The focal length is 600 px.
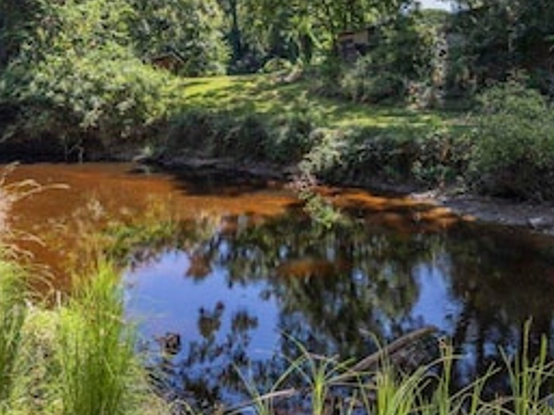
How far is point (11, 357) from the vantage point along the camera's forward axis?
351cm

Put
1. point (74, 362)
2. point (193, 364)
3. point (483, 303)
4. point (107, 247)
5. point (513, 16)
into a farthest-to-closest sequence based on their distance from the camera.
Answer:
point (513, 16) > point (107, 247) > point (483, 303) > point (193, 364) > point (74, 362)

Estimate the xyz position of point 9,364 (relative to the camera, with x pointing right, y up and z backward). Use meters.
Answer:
(-1.47, -0.83, -3.51)

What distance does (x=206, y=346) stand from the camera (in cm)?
556

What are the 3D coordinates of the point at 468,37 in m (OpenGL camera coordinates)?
(4.75, 4.25, -14.44)

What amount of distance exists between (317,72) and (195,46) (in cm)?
910

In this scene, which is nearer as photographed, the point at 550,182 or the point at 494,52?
the point at 550,182

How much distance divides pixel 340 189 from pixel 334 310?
5.52 m

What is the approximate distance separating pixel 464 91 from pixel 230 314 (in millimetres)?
10197

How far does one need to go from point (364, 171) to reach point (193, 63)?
15.5 m

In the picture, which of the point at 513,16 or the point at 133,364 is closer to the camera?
the point at 133,364

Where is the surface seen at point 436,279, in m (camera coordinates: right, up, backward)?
(1.84, -0.78, -7.22)

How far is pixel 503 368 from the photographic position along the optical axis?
5.17m

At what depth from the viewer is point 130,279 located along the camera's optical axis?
22.8 feet

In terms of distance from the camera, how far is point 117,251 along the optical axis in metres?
8.04

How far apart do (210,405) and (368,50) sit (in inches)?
550

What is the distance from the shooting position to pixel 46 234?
8.54 m

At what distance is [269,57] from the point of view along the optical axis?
1354 inches

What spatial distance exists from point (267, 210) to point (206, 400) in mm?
6044

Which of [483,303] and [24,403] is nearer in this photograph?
[24,403]

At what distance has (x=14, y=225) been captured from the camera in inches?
347

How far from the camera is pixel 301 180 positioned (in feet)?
40.0

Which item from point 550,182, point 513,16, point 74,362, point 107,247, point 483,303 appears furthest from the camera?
point 513,16
